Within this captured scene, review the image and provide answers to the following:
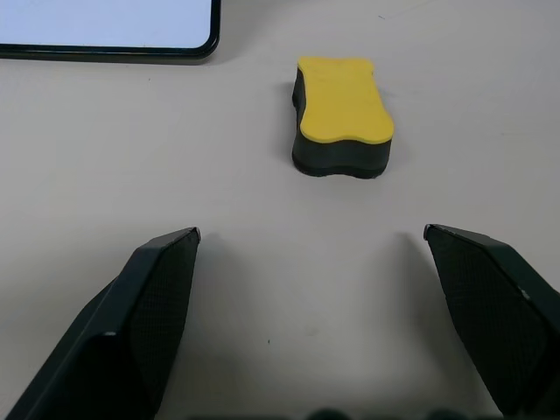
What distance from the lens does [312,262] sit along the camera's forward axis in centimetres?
10.5

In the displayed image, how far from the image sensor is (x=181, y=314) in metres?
0.081

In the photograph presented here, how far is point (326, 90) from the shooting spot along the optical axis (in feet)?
0.422

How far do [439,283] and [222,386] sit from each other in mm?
68

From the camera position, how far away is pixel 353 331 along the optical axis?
0.093 metres

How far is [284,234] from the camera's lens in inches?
4.38

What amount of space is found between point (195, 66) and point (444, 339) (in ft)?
0.490

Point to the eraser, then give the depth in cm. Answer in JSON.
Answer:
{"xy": [340, 113], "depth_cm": 12.1}

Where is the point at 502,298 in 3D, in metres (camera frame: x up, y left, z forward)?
(-0.017, -0.044, 0.067)

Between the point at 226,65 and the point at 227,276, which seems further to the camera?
the point at 226,65

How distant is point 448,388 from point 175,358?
6.8 centimetres

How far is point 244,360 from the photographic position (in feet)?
0.285

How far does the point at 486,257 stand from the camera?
7.2 centimetres

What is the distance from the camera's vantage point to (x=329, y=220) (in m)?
0.116

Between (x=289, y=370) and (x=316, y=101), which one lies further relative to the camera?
(x=316, y=101)

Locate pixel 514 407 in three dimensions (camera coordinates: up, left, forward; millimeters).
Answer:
(-38, -46, 67)

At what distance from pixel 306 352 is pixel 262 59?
13.7cm
